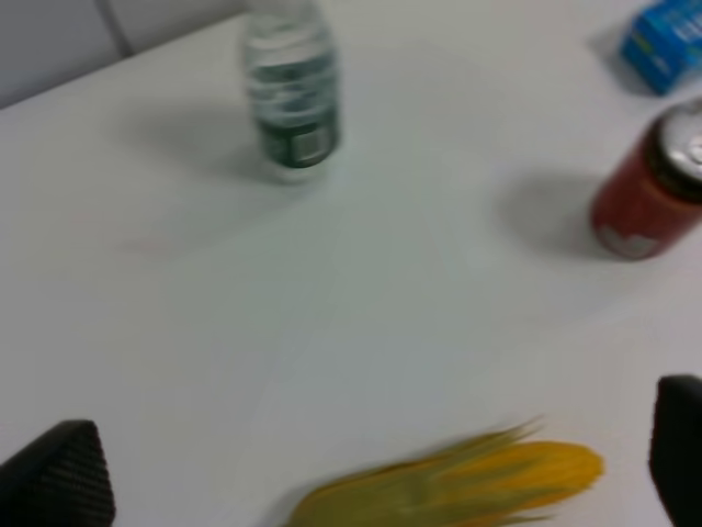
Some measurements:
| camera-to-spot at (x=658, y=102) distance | 0.519 m. |
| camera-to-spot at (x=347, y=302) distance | 0.464 m. |
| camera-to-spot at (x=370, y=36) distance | 0.560 m. |
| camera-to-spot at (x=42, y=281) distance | 0.480 m. |
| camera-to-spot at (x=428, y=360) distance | 0.445 m. |
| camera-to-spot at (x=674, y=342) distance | 0.445 m. |
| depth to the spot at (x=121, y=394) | 0.444 m. |
